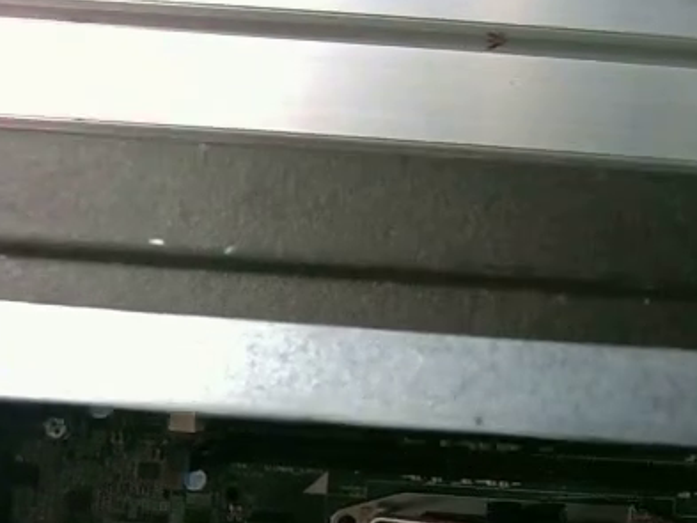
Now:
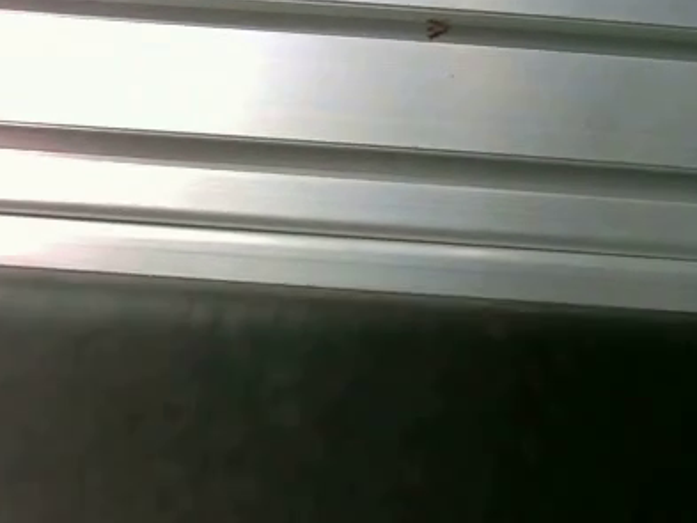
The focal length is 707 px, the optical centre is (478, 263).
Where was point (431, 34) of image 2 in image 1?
[490, 46]
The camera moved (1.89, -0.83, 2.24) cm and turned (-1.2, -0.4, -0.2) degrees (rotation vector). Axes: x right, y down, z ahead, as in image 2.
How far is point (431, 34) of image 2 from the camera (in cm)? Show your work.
Match in image 1: (490, 46)
Lens distortion: small
With the camera's turn undone = (490, 46) rotated by (1.2, 0.4, 0.2) degrees = (496, 30)
Disparity in x = 496 - 431 = 65 px
Pixels from centre = 496 - 478 = 18 px
Depth = (focal length * move right - pixels from centre * move ahead) / disparity = (707 * 1.89 - 18 * 2.24) / 65 = (1336.23 - 40.32) / 65 = 1295.91 / 65 = 19.9 cm
